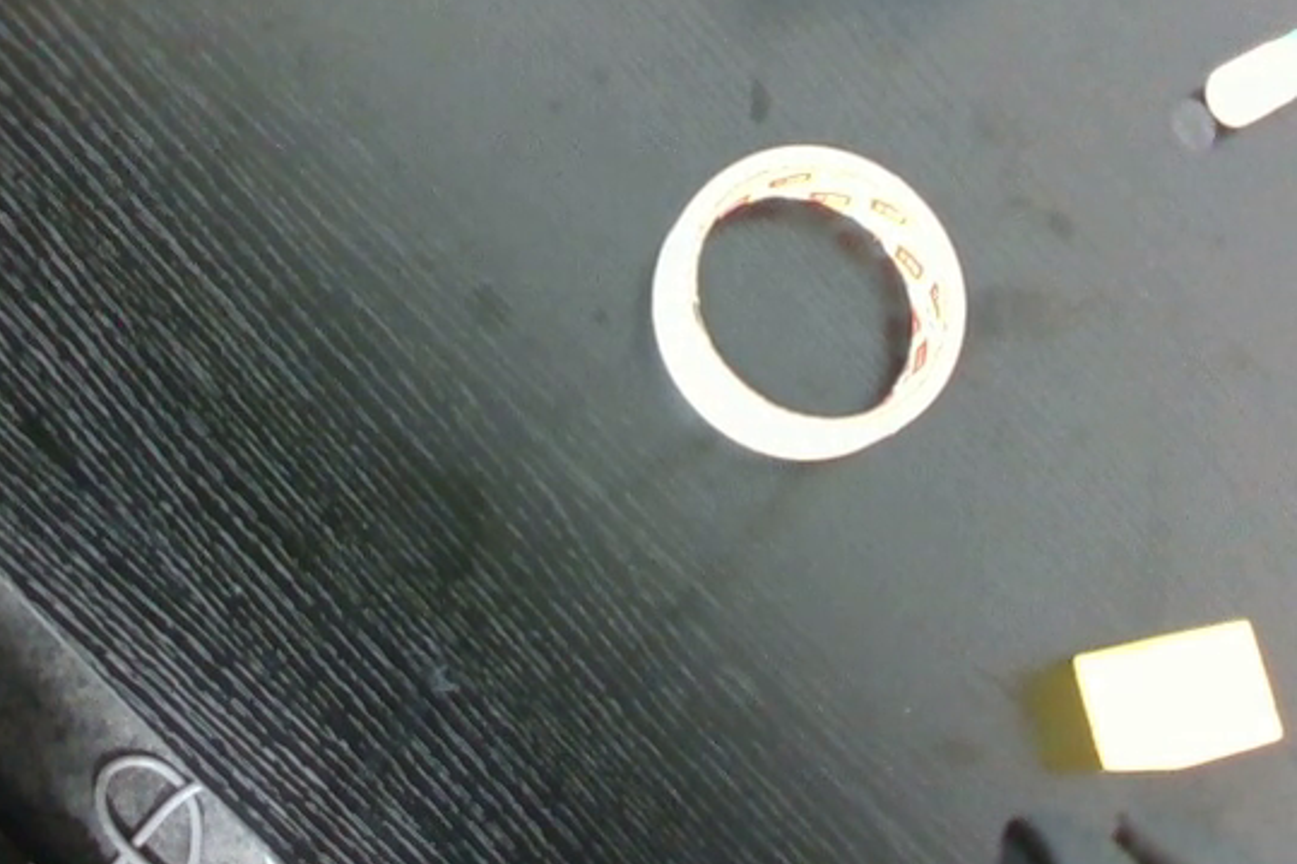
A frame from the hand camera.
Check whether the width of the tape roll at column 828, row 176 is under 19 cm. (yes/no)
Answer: Yes.
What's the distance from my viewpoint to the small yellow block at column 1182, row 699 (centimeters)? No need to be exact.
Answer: Around 43 cm.
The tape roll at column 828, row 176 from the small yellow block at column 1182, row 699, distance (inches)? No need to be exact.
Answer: roughly 8 in
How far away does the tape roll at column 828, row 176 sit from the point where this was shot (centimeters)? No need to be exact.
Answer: Estimated at 46 cm.
